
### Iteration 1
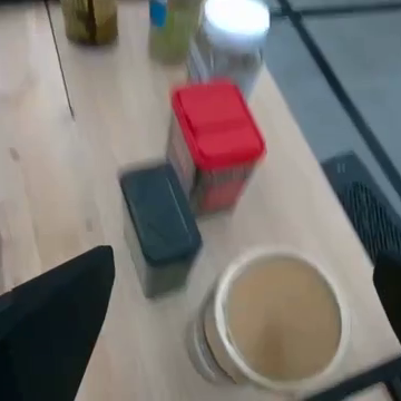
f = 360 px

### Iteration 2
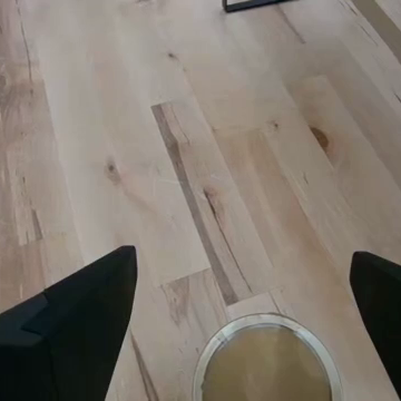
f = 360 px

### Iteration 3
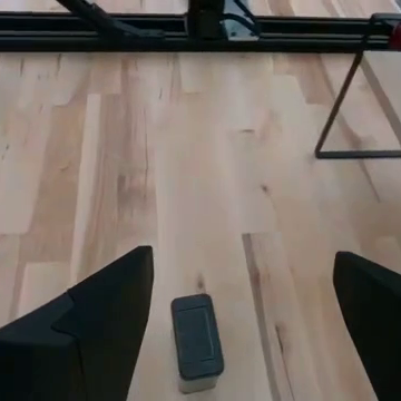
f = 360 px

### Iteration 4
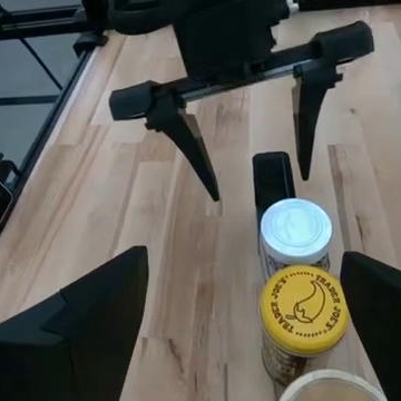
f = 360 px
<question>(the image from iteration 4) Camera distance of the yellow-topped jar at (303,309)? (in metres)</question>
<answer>Approx. 0.195 meters.</answer>
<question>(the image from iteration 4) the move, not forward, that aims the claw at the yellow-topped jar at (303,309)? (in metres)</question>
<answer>Right: 0.039 meters, down: 0.066 meters.</answer>
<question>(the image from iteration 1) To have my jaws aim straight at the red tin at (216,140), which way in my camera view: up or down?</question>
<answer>Up.</answer>
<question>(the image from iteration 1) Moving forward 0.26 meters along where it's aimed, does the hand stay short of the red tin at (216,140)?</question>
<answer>No.</answer>
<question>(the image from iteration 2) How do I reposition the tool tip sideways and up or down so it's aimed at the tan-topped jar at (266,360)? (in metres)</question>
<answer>Right: 0.012 meters, down: 0.056 meters.</answer>
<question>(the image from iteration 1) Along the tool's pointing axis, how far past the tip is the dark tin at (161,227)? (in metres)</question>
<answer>Approx. 0.073 meters.</answer>
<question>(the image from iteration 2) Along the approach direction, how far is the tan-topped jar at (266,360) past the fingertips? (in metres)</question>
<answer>Approx. 0.019 meters.</answer>
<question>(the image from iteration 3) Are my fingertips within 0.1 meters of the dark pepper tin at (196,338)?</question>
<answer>No.</answer>
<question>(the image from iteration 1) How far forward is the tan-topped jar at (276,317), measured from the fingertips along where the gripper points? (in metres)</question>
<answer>Approx. 0.027 meters.</answer>
